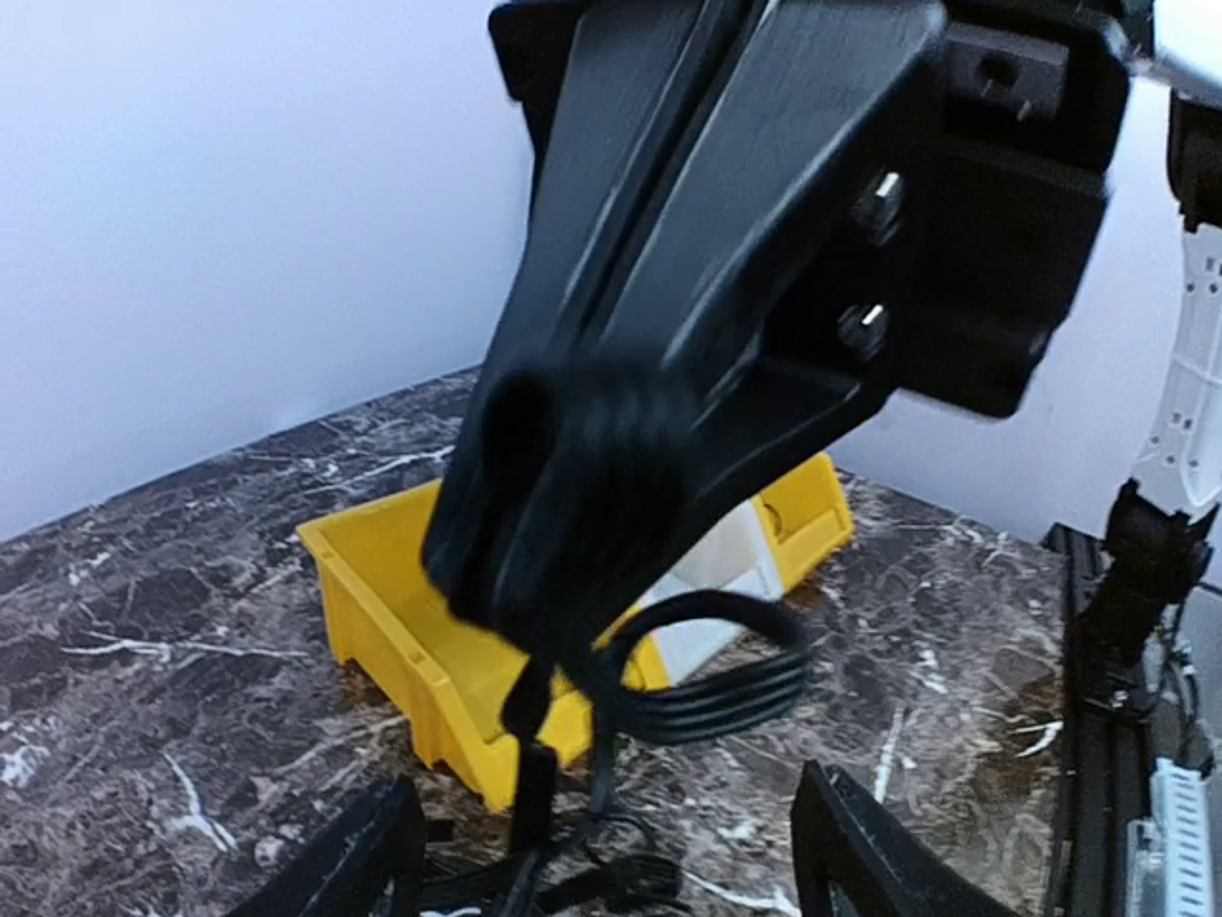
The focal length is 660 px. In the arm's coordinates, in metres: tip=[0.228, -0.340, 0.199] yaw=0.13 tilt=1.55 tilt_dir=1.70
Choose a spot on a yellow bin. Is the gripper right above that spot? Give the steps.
Yellow bin: at (367, 553)
Where the gripper would land: (610, 808)
Error right in the image ≈ -0.124 m
Error up in the image ≈ 0.245 m
Image right, in the arm's axes = (cos(yaw), sin(yaw)) = (cos(0.13), sin(0.13)) = (0.992, 0.130)
Image up, in the arm's axes = (-sin(yaw), cos(yaw)) = (-0.130, 0.992)
Move = error right × image right + error up × image up = -0.124 × (0.992, 0.130) + 0.245 × (-0.130, 0.992) = (-0.155, 0.227) m
New position = tip + move = (0.228, -0.340) + (-0.155, 0.227) = (0.073, -0.113) m
Length of the move = √((-0.155)² + 0.227²) = 0.275 m
Lined up (within 0.02 m)? 0.275 ≥ 0.02, so no
